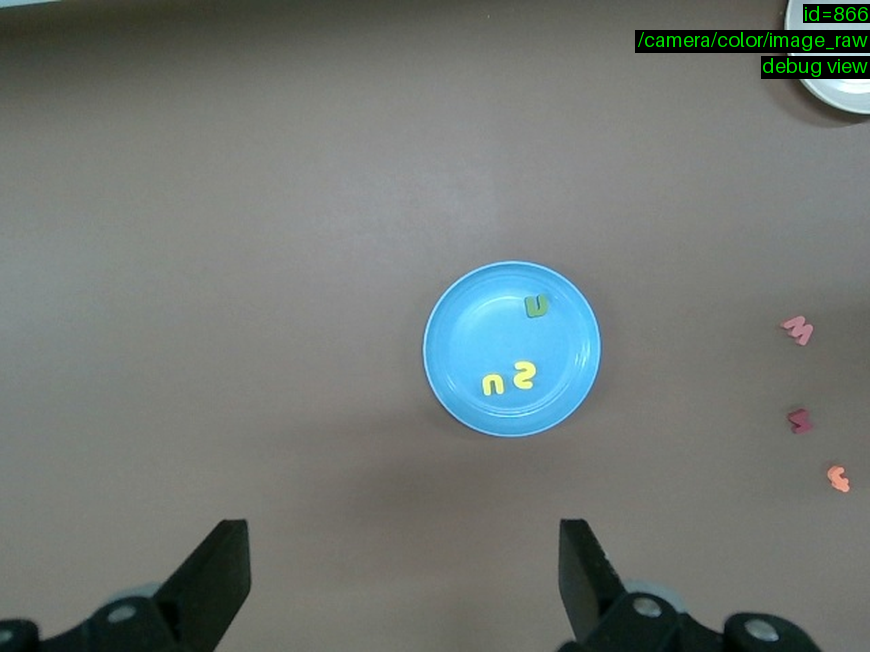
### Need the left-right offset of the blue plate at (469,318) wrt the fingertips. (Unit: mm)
right by 44 millimetres

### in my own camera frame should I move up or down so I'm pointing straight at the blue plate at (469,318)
up

